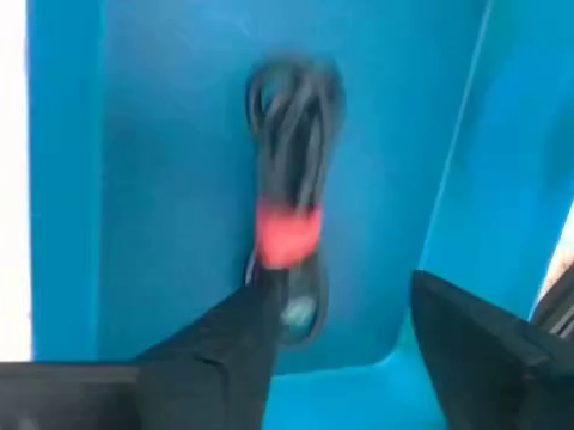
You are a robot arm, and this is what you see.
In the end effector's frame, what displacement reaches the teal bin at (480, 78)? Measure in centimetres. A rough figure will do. To get to the teal bin: 8 cm to the right, 5 cm up and 11 cm forward.
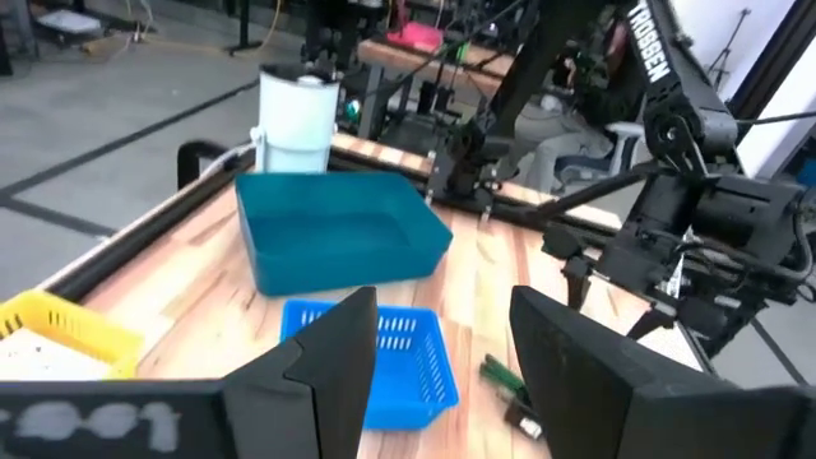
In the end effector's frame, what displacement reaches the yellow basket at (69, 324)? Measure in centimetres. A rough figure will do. To get to the yellow basket at (69, 324): 29 cm to the left, 13 cm down and 19 cm forward.
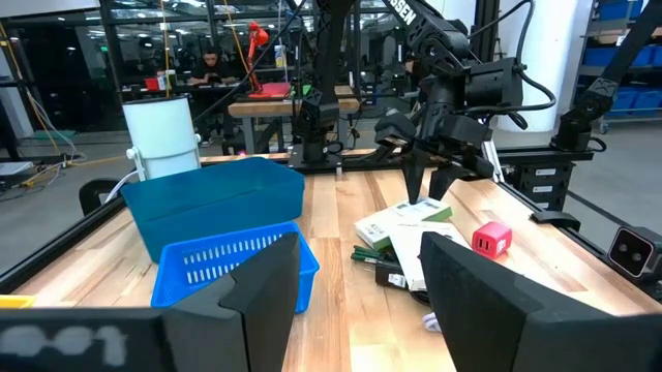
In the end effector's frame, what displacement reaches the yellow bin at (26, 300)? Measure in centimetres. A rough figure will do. To get to the yellow bin: 29 cm to the left, 14 cm down and 15 cm forward.
